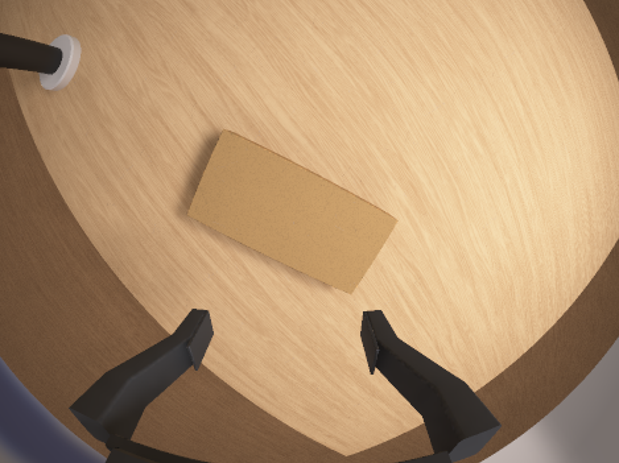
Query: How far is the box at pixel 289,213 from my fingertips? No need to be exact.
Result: Estimated at 16cm.
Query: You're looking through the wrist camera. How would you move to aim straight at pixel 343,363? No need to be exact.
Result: That's 7cm to the right and 23cm down.
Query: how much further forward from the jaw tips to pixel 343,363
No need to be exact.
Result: That'd be 19cm.
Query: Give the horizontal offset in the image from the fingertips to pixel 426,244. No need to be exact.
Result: 17cm to the right, roughly.
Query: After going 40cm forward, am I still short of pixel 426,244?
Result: no
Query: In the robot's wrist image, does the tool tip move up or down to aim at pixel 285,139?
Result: Up.
